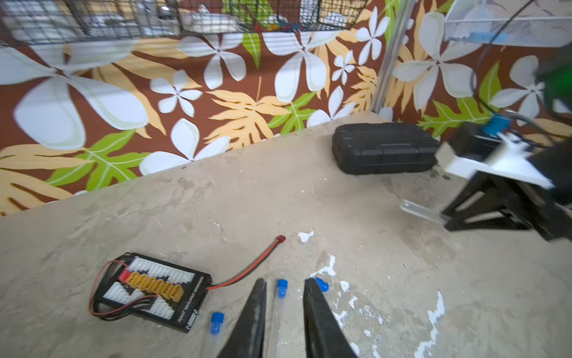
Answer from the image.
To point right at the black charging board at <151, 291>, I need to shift 7.2 inches left and 6.6 inches down.
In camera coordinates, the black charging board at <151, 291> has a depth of 10.8 inches.
